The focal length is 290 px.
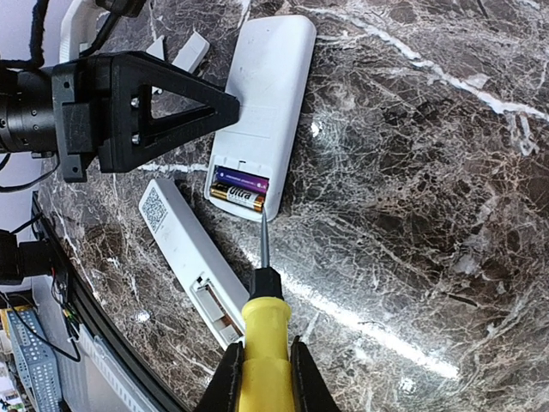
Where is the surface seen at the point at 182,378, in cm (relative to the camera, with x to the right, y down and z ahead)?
(-8.2, 16.6, 24.5)

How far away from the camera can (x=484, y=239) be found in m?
0.119

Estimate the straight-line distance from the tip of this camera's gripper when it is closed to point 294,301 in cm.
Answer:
8.8

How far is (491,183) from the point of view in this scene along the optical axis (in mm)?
117

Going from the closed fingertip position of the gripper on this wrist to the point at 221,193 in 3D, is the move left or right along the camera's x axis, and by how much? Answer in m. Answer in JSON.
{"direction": "left", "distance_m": 0.029}

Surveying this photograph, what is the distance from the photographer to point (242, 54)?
0.175m

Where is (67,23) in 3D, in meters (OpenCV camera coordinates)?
(-0.107, -0.099, 0.112)

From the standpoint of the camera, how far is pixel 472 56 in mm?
117

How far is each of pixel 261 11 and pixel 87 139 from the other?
0.510 feet

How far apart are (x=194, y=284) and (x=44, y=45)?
58.5 centimetres

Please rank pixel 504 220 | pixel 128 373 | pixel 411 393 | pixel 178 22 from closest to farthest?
pixel 504 220, pixel 411 393, pixel 178 22, pixel 128 373

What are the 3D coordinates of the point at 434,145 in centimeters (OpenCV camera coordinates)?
(8.7, -3.2, 13.3)

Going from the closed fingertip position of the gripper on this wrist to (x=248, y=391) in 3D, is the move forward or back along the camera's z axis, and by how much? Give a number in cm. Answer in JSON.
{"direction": "back", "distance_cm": 2.9}

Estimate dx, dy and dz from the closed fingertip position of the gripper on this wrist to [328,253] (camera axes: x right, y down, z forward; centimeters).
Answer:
(3.6, -2.5, 7.3)

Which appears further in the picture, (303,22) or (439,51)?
(303,22)

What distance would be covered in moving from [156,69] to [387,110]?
0.127m

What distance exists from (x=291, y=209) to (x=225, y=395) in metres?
0.128

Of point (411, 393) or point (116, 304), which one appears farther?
point (116, 304)

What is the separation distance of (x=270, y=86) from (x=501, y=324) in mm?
188

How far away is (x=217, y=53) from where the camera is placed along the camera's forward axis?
212mm

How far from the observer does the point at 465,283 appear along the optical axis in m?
0.124

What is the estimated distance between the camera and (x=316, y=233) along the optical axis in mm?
171

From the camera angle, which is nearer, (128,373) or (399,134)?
(399,134)

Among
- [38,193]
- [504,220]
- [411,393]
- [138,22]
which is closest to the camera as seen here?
[504,220]

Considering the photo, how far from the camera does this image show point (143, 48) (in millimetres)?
272

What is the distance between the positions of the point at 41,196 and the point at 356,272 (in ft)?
2.015

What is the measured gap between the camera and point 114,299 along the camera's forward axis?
307 mm
